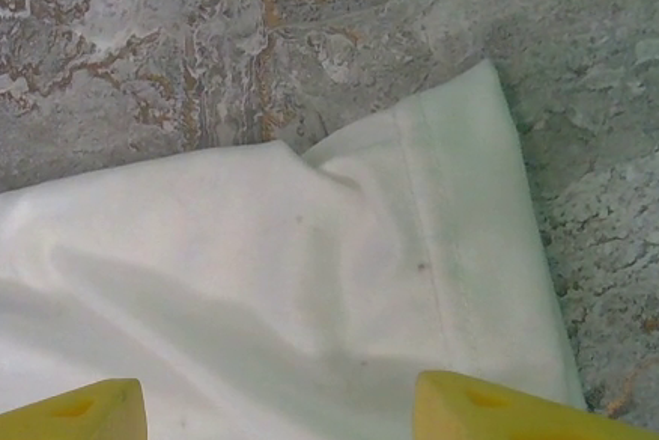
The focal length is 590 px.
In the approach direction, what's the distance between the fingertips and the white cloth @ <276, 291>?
2.6 in
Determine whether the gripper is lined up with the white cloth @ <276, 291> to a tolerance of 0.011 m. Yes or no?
no
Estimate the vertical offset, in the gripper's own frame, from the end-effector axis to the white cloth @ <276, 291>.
down 1.0 in
